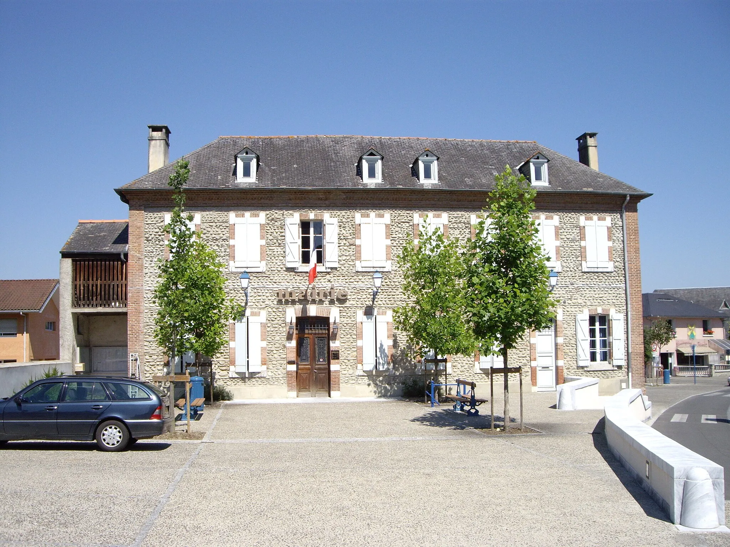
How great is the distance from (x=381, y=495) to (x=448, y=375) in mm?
12378

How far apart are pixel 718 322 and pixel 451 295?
42216 mm

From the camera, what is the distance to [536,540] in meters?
5.76

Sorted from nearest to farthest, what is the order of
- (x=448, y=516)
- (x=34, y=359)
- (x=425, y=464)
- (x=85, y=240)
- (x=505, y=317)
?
(x=448, y=516) → (x=425, y=464) → (x=505, y=317) → (x=85, y=240) → (x=34, y=359)

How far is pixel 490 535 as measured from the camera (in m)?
5.90

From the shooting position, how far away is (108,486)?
7570mm

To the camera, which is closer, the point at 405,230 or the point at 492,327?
the point at 492,327

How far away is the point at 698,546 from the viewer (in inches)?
220

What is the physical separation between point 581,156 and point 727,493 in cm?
1741

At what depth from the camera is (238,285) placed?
61.5 feet

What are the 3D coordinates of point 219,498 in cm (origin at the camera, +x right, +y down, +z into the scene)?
(-166, 256, 714)

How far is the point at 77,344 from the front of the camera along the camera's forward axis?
72.0ft

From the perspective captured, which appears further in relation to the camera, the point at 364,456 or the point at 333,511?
the point at 364,456

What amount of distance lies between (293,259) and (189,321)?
4.61m

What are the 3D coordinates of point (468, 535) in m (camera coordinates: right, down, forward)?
(0.97, 2.46, 5.89)

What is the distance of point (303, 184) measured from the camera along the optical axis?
19172 millimetres

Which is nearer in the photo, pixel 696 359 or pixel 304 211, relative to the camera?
pixel 304 211

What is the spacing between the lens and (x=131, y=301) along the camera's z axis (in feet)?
60.7

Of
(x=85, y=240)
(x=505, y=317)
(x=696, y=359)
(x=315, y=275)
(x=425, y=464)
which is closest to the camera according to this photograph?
(x=425, y=464)

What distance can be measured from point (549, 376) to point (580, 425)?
23.3 feet

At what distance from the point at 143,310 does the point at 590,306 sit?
45.8ft

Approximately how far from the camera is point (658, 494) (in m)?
6.89

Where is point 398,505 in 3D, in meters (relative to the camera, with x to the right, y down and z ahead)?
(0.37, 2.54, 6.87)
